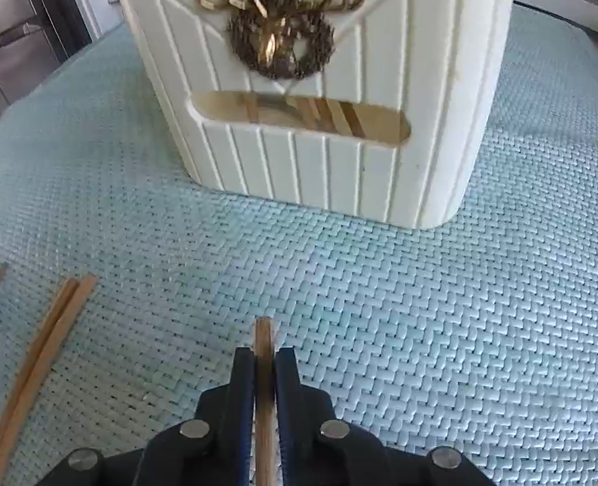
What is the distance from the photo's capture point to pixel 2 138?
0.974 ft

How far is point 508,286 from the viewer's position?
0.151 metres

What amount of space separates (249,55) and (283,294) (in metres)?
0.099

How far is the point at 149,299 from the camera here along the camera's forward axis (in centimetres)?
16.1

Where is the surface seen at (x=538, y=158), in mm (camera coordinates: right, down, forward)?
(162, -58, 200)

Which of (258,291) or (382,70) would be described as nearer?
(382,70)

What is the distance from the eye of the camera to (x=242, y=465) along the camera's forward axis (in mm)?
64

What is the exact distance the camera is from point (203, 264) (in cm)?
17.1

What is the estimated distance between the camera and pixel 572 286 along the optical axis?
0.147 m

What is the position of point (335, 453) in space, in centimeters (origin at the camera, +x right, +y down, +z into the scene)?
(0.9, 4.4, 6.6)

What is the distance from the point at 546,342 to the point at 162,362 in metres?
0.173

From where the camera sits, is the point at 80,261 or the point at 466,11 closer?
the point at 466,11

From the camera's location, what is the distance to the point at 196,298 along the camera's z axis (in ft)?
0.523

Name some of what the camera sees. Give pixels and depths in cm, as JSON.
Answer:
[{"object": "holder", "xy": [327, 89], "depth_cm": 11.8}]

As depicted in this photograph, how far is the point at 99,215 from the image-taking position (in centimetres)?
20.0

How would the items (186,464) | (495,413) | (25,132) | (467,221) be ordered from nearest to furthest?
1. (186,464)
2. (495,413)
3. (467,221)
4. (25,132)

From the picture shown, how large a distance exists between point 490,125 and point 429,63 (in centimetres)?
16.0

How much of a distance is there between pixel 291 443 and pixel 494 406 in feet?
0.323
